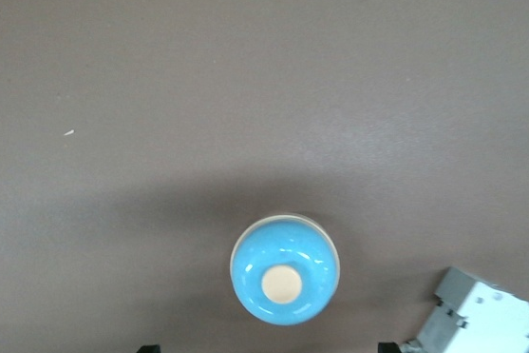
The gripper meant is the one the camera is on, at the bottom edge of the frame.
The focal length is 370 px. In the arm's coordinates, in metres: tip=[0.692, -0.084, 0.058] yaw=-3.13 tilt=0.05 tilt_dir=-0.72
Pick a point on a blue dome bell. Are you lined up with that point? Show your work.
Blue dome bell: pixel (285, 282)
Going straight down, the gripper lands at: (275, 324)
Gap right in the image ~ 0.006 m
Gap up in the image ~ 0.026 m
Image right, in the arm's axes = (cos(yaw), sin(yaw)) = (cos(-3.13), sin(-3.13)) = (-1.000, -0.012)
Image up, in the arm's axes = (-sin(yaw), cos(yaw)) = (0.012, -1.000)
Move = gap right * image right + gap up * image up = 0.006 * (-1.000, -0.012) + 0.026 * (0.012, -1.000) = (-0.006, -0.026) m
Goal = tip + move = (0.692, -0.084) + (-0.006, -0.026) = (0.686, -0.110) m
Length of the move = sqrt((-0.006)**2 + (-0.026)**2) = 0.027 m
Lined up (within 0.02 m)? 0.027 >= 0.02, so no
